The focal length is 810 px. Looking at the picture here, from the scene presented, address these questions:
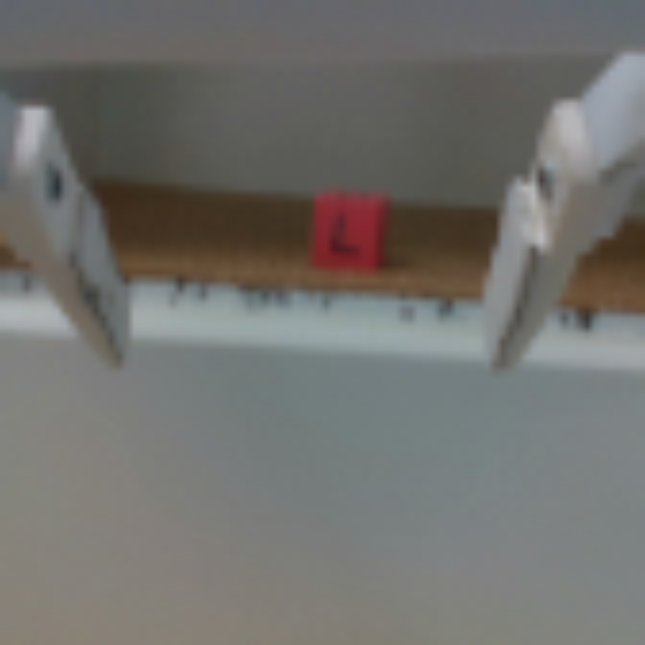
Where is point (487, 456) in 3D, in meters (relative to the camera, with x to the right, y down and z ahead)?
(0.066, 0.056, 0.340)

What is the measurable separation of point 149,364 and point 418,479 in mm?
123

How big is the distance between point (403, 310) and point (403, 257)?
0.261ft

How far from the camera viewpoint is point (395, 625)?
0.358 metres

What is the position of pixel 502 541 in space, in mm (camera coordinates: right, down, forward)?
(74, 94, 348)

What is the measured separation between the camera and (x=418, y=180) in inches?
26.28

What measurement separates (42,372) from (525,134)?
0.456 metres

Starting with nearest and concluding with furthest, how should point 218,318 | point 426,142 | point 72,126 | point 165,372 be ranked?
point 165,372 → point 218,318 → point 72,126 → point 426,142

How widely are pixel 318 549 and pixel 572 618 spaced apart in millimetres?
115

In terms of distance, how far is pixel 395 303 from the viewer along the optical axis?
380mm

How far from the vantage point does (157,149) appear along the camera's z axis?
66.4 centimetres

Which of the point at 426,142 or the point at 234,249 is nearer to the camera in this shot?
the point at 234,249

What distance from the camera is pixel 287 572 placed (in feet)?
1.159

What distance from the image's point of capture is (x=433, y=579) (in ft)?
1.159

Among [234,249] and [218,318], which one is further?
[234,249]

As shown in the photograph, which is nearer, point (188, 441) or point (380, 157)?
point (188, 441)

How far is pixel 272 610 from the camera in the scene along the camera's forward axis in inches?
14.08

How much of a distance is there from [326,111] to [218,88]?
88 millimetres

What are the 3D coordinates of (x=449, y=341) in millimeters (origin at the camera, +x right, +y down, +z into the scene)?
(52, 8, 352)

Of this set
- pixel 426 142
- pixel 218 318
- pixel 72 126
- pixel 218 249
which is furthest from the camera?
pixel 426 142

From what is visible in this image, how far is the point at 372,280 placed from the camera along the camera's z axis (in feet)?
1.296

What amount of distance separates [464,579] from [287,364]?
4.82 inches

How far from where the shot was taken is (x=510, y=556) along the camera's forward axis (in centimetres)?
35.0
